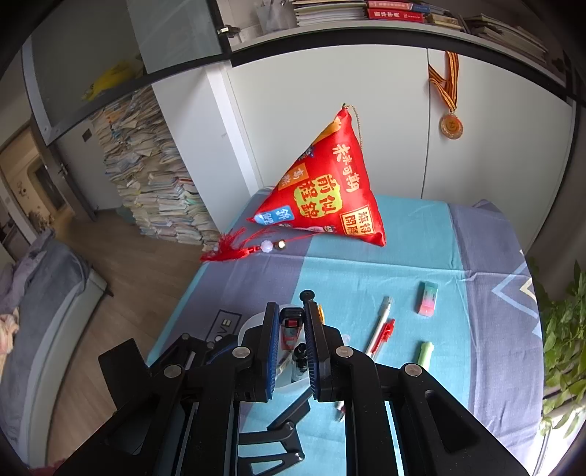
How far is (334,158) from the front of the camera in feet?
0.905

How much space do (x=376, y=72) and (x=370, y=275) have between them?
17.94 inches

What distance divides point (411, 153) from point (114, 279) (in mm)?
1764

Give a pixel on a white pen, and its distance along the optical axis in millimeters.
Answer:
(381, 326), 244 millimeters

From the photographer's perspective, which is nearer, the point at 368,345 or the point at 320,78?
the point at 368,345

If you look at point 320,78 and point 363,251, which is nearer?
point 363,251

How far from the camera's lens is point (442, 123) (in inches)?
15.47

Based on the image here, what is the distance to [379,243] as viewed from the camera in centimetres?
32.7

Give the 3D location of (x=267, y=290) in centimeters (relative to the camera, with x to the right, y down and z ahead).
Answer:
(-3.4, 5.7, 32.0)

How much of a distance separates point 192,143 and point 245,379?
2.394 ft

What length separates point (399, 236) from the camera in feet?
1.100

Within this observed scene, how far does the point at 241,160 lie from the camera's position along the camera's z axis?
0.640 m

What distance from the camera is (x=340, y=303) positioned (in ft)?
0.929

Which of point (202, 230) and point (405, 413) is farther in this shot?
point (202, 230)

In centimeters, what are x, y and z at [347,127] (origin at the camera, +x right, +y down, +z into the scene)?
(7.8, -17.1, 27.3)

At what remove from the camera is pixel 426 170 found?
1.673ft

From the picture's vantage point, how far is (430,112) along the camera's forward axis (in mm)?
389

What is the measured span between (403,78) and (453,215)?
0.331 metres
